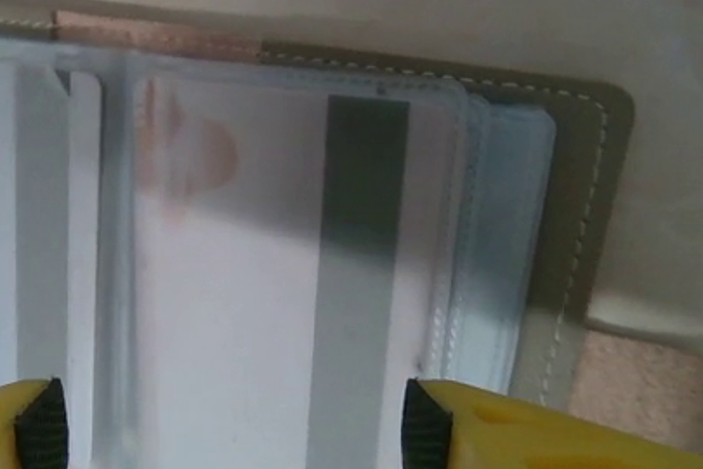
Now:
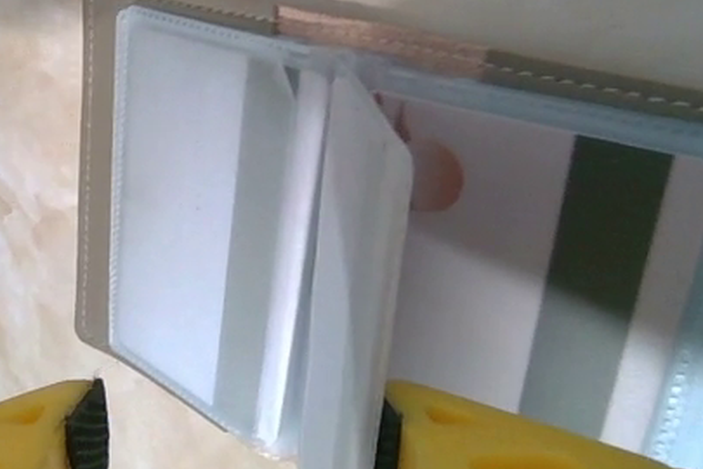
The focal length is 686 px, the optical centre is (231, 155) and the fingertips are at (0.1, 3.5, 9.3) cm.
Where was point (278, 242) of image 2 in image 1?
[70, 251]
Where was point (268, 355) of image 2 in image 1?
[72, 371]
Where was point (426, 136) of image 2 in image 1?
[198, 115]
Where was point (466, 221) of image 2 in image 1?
[243, 193]
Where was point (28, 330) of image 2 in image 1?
out of view
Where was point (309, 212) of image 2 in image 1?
[98, 213]
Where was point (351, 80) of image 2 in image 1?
[128, 75]
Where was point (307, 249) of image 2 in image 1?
[100, 253]
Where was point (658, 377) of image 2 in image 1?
[423, 313]
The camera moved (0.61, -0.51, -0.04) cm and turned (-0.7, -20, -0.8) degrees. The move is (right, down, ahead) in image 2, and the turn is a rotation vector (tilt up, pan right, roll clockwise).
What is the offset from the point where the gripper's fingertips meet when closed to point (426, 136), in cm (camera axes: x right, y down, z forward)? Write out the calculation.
In image 1: (198, 115)
Lens distortion: small
Without the rotation = (198, 115) rotated by (0.7, 20, 0.8) degrees = (445, 106)
Shift in y = 106 - 136 = -30 px
Pixels from centre = 106 - 155 = -49 px
Depth = (focal length × move down - pixels from centre × move ahead) / shift = (686 × (-0.51) - (-49) × (-0.04)) / (-30) = (-349.86 - 1.96) / (-30) = -351.82 / (-30) = 11.7 cm
Right of the camera = (x - centre x) × depth / focal length = (426 - 231) × 11.7 / 686 = 3.3 cm
Down from the camera = (y - centre y) × depth / focal length = (136 - 155) × 11.7 / 686 = -0.3 cm
From the fingertips = (right, down, depth) - fingertips = (3.3, -0.3, 11.7) - (0.1, 3.5, 9.3) = (3.2, -3.8, 2.4) cm
Between the fingers? no
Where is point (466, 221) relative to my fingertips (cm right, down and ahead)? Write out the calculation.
In image 1: (243, 193)
Lens distortion: small
Without the rotation = (243, 193) rotated by (0.7, 20, 0.8) degrees = (494, 189)
Shift in y = 189 - 221 = -32 px
Pixels from centre = 189 - 155 = 34 px
Depth = (focal length × move down - pixels from centre × move ahead) / shift = (686 × (-0.51) - 34 × (-0.04)) / (-32) = (-349.86 - (-1.36)) / (-32) = -348.5 / (-32) = 10.9 cm
Right of the camera = (x - centre x) × depth / focal length = (466 - 231) × 10.9 / 686 = 3.7 cm
Down from the camera = (y - centre y) × depth / focal length = (221 - 155) × 10.9 / 686 = 1.0 cm
From the fingertips = (right, down, depth) - fingertips = (3.7, 1.0, 10.9) - (0.1, 3.5, 9.3) = (3.6, -2.5, 1.6) cm
Between the fingers? no
